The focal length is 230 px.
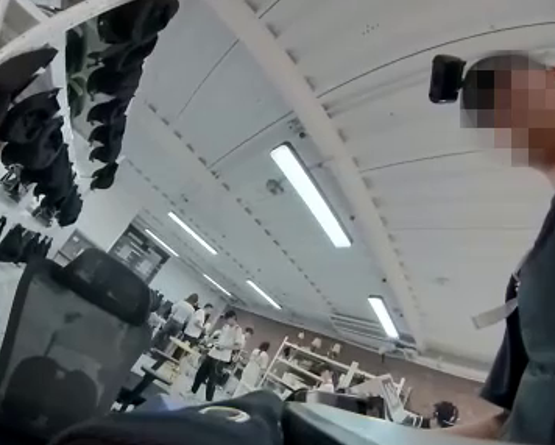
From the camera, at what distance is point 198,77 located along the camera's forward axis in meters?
2.297

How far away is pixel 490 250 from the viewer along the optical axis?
6.022 ft

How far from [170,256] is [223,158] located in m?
2.694

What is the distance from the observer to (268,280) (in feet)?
16.322

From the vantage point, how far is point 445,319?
297.7 centimetres

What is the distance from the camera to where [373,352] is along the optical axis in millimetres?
4132

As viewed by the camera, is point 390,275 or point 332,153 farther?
point 390,275

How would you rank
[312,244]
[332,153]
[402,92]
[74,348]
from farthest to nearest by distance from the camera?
[312,244]
[332,153]
[402,92]
[74,348]

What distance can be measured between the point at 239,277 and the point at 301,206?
257.4 cm

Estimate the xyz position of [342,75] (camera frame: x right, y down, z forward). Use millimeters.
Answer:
(457, -1091, 1664)

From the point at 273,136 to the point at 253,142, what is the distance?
310 millimetres

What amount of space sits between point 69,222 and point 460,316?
4756 mm

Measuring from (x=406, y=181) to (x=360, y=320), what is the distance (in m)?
3.390

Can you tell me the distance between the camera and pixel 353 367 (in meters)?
3.787

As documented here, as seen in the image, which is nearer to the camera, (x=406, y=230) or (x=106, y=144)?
(x=106, y=144)

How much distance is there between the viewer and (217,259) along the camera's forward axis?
485.9 cm

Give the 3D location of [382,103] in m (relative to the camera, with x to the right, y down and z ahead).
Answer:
(0.748, -0.897, 1.652)

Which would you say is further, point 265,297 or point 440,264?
point 265,297

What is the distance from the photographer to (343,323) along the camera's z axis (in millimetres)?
4423

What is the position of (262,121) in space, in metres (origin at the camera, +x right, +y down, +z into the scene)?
(-0.144, -1.013, 2.373)

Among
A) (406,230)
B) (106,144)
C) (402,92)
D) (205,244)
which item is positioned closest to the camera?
(106,144)

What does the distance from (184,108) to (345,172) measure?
6.652 ft

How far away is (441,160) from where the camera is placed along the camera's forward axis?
165.7 centimetres
